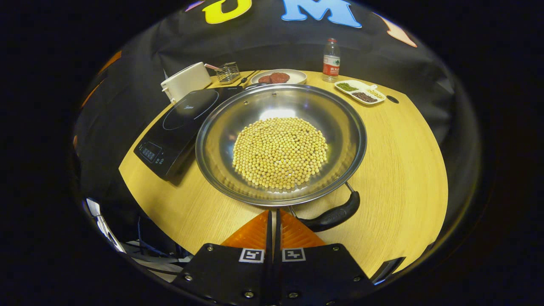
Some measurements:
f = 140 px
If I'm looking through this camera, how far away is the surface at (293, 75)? 45.5 centimetres.
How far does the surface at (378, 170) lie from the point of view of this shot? 19.3 centimetres.
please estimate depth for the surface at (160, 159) 21.0 centimetres.
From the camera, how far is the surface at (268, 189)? 19.2 centimetres.
